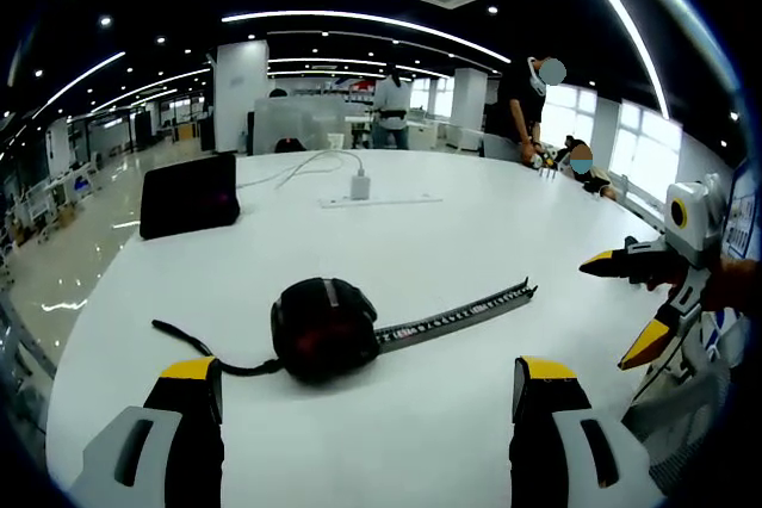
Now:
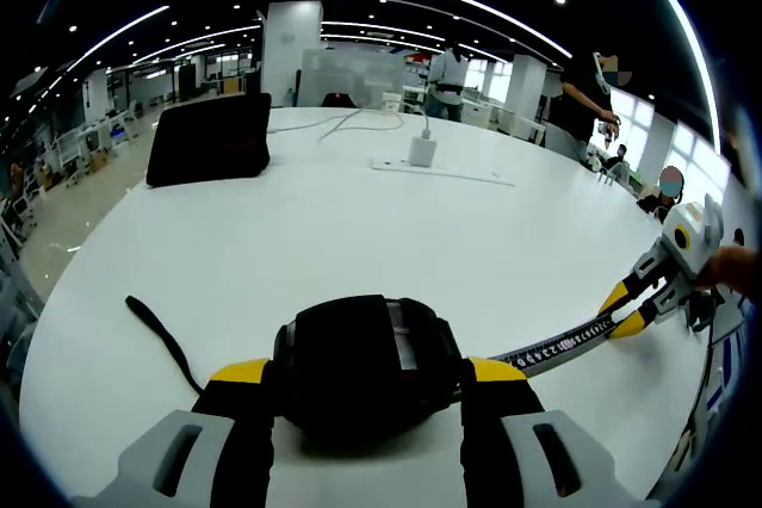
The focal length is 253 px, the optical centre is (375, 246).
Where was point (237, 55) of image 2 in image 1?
[189, 99]
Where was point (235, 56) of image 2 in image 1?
[187, 101]
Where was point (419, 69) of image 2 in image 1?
[364, 97]
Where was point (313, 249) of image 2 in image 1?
[283, 272]
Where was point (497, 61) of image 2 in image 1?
[440, 77]
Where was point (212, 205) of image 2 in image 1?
[202, 250]
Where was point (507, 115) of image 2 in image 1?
[453, 129]
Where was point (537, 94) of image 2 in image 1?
[481, 104]
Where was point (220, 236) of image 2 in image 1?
[214, 272]
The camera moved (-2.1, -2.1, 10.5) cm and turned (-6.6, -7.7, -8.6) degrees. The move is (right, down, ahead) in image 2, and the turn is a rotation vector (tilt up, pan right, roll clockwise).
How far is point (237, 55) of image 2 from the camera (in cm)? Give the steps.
Match in image 1: (189, 99)
Lens distortion: too large to triangulate
Estimated depth ~ 352.4 cm
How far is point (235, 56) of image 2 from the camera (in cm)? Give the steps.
Match in image 1: (187, 101)
Lens distortion: too large to triangulate
Estimated depth ~ 352.1 cm
